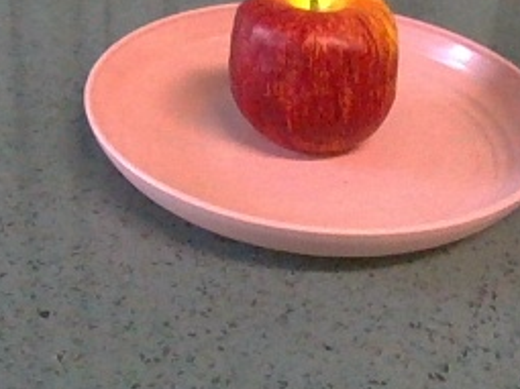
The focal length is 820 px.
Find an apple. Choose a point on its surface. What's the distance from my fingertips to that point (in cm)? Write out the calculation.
Where the fingertips would meet: pixel (258, 293), depth: about 10.2 cm
Apple: pixel (313, 43), depth: about 30.7 cm
Forward = object depth - fingertip depth = 30.7 - 10.2 = 20.5 cm
Right of the fingertips: about 3.8 cm
Down from the fingertips: about -5.1 cm
Total distance = sqrt(forward^2 + right^2 + down^2) = sqrt(20.5^2 + 3.8^2 + (-5.1)^2) = 21.5 cm
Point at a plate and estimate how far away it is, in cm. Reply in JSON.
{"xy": [465, 145], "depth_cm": 34.8}
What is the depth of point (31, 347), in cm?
25.1
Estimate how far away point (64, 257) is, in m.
0.290
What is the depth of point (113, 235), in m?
0.301
